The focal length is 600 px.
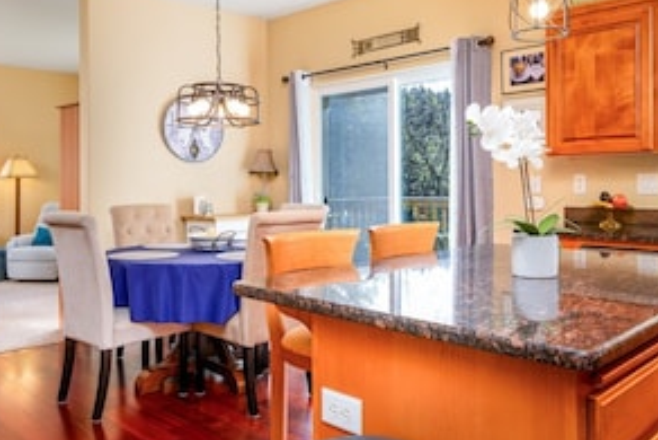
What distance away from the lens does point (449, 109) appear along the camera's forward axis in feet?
15.1

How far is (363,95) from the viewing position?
17.4 feet

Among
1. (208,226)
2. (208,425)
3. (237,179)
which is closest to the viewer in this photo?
(208,425)

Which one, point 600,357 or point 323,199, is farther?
point 323,199

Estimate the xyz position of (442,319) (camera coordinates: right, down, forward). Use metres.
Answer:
(0.23, 0.19, 1.18)

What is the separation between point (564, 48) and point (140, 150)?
3.53 metres

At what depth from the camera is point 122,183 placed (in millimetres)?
5129

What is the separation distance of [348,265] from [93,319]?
1.73m

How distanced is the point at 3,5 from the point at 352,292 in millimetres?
5601

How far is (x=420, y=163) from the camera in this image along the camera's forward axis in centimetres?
486

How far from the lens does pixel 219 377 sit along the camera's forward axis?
3800mm

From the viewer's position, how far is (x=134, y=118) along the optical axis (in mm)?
5149

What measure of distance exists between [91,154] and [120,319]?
6.79ft

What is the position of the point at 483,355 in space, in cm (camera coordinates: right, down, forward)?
(30, 26, 117)

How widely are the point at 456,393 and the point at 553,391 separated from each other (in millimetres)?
213

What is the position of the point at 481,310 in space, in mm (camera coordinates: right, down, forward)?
(326, 186, 1269)

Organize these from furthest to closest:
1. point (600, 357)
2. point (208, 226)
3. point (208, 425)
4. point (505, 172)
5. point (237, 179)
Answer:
1. point (237, 179)
2. point (208, 226)
3. point (505, 172)
4. point (208, 425)
5. point (600, 357)

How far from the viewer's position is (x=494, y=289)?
4.97ft

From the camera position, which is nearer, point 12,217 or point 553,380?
point 553,380

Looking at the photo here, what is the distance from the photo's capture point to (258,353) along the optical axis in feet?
12.5

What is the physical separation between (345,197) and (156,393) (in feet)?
8.50

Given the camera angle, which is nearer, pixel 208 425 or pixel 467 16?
pixel 208 425

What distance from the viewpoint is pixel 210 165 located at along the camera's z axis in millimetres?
5732
